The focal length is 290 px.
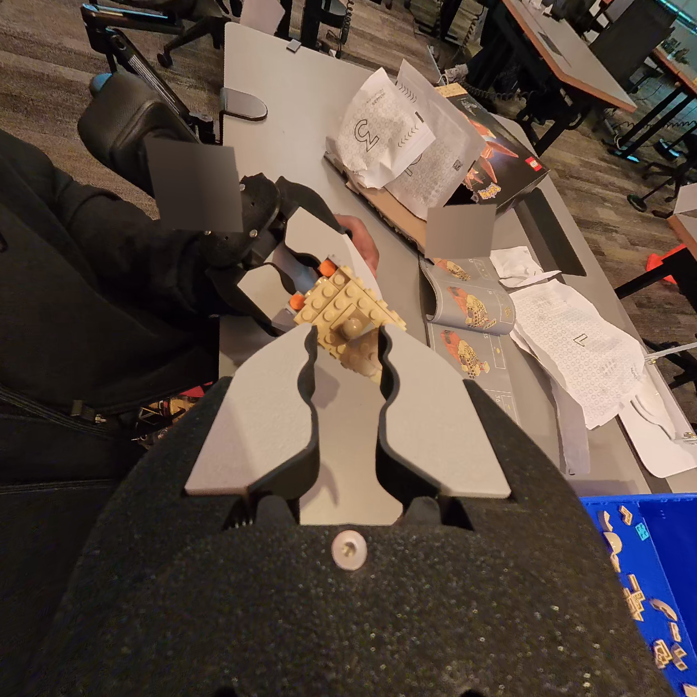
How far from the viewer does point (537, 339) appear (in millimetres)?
438

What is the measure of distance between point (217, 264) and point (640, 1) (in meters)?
3.923

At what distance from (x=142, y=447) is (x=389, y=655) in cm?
25.1

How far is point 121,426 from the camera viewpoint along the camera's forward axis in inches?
8.44

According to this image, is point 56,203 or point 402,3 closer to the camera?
point 56,203

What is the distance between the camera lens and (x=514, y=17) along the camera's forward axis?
2.131 meters

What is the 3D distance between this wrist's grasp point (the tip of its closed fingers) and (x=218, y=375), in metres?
0.217

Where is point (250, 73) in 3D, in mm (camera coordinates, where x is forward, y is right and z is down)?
(511, -171, -480)

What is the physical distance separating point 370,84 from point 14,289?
48.6cm

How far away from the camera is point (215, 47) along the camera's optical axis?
184.0 centimetres

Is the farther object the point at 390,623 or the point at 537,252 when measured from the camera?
the point at 537,252

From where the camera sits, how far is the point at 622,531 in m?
0.366

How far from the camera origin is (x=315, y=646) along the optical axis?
1.57 inches

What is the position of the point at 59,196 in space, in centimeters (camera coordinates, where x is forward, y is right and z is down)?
(29.4, -29.0, -15.3)

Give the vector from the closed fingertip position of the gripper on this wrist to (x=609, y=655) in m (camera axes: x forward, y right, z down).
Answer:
(-0.103, 0.036, 0.052)

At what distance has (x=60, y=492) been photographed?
0.526 feet

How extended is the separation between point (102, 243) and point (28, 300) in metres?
0.167

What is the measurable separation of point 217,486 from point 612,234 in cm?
377.5

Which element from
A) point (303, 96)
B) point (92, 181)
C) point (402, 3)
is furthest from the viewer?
point (402, 3)

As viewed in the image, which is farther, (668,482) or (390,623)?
(668,482)

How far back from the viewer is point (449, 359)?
39.0 cm

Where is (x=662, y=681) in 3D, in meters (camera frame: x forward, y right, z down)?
(0.041, 0.044, 0.047)

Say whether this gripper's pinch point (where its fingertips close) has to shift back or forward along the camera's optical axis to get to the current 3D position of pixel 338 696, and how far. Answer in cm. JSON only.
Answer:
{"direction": "back", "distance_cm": 10.8}

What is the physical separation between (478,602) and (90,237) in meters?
0.406

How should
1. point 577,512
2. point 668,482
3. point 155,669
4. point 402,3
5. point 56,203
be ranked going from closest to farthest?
point 155,669 → point 577,512 → point 56,203 → point 668,482 → point 402,3

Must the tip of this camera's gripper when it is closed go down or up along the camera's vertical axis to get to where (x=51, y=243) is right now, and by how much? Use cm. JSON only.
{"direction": "up", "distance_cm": 7.2}

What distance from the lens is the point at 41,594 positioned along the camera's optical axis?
0.146 metres
